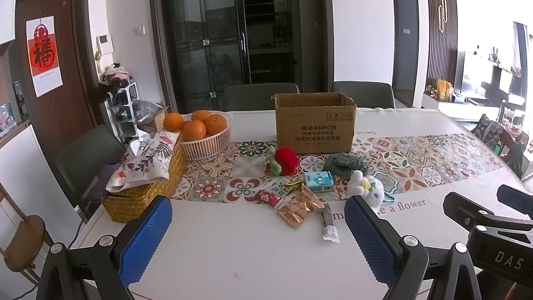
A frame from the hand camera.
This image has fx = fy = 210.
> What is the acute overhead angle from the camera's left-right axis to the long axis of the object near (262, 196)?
30 degrees
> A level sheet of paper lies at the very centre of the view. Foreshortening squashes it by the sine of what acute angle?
32 degrees
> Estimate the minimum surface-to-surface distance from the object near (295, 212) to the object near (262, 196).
0.023 metres
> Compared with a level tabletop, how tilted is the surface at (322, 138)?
90 degrees
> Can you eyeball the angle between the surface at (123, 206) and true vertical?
3 degrees
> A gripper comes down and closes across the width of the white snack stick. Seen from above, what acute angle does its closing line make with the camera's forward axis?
88 degrees
